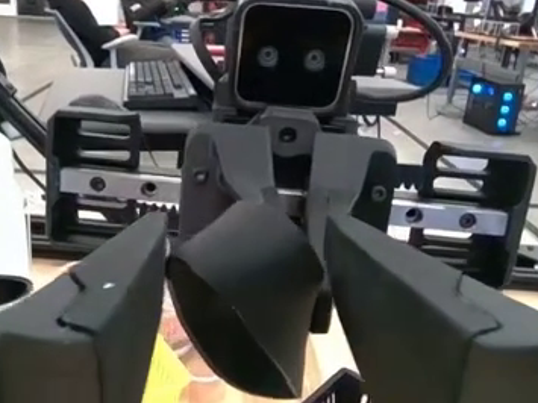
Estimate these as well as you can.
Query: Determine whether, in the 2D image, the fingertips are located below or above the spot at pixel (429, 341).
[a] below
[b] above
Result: b
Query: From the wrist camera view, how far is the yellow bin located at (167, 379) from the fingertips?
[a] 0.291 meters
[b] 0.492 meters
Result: a
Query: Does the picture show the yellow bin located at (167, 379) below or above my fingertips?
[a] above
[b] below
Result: b
